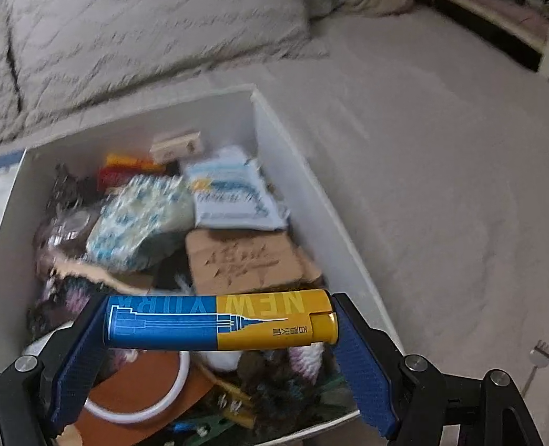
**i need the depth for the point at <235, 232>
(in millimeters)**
approximately 241 millimeters

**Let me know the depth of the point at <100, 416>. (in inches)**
approximately 5.8 inches

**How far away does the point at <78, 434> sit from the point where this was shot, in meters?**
approximately 0.148 meters

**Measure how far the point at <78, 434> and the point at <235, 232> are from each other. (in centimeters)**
approximately 18.5 centimeters

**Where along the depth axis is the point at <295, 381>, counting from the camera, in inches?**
approximately 7.0 inches

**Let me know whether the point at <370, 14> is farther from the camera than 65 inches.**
nope

